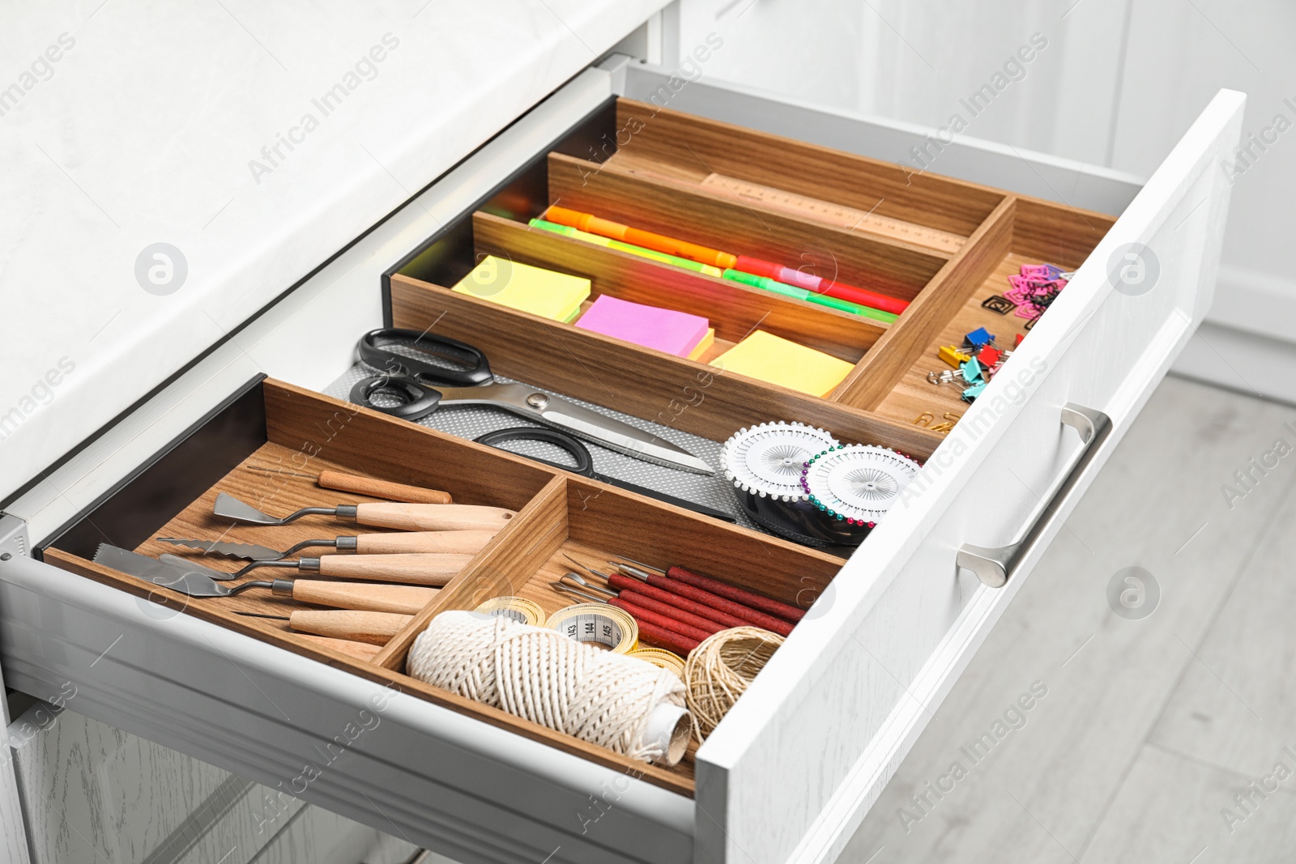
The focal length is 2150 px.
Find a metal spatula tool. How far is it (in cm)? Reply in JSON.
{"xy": [355, 544], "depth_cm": 110.9}
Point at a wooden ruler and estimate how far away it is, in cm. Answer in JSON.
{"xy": [837, 213], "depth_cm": 139.0}
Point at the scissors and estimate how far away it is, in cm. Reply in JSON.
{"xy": [485, 390], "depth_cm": 122.0}
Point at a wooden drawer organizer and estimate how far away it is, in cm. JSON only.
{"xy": [420, 464], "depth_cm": 116.1}
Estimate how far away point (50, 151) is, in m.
1.14
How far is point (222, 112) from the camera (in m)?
1.20
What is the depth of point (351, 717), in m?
0.98
